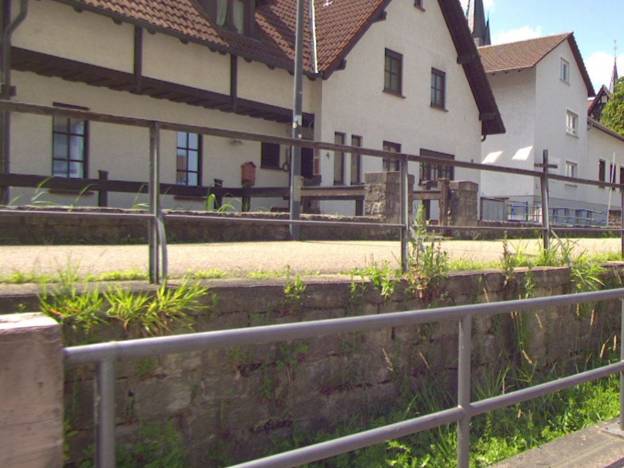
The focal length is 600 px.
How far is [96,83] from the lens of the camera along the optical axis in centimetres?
1286

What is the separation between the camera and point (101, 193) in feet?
38.0

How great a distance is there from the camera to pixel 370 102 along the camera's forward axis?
56.5 ft

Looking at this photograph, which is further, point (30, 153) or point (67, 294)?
point (30, 153)

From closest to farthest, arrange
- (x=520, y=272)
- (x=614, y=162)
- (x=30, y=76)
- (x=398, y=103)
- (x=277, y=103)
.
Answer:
(x=520, y=272) → (x=30, y=76) → (x=277, y=103) → (x=398, y=103) → (x=614, y=162)

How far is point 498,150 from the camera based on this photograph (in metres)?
28.7

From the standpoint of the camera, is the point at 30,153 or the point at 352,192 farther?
the point at 30,153

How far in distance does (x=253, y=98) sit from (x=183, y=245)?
871 cm

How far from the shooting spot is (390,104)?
17935 millimetres

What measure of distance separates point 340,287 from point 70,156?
10580 mm

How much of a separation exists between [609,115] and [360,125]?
35795 millimetres

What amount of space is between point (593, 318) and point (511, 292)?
1.46 m

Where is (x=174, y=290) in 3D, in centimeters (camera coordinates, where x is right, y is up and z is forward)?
(-78, -31, 358)

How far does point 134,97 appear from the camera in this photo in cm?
1362

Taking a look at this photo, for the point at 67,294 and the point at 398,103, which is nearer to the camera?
the point at 67,294

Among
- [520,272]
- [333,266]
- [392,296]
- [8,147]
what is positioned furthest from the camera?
[8,147]

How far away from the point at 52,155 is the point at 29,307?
410 inches

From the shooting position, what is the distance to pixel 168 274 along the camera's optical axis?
4.01 meters

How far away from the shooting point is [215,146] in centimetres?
1523

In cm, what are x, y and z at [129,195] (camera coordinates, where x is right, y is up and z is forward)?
(-391, 81, 1363)

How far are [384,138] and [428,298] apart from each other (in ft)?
44.5

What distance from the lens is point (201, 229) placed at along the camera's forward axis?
24.4 ft

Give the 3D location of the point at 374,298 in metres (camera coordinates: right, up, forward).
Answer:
(0.46, -0.45, 4.34)
